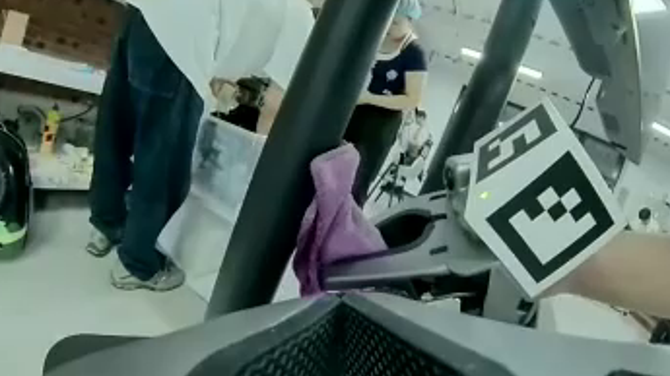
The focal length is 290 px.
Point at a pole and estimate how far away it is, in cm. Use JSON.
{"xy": [348, 33], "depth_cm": 18.5}
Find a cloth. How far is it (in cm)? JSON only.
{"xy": [333, 216], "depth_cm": 19.4}
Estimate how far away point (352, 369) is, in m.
0.091
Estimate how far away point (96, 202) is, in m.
0.861
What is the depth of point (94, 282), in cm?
79.2
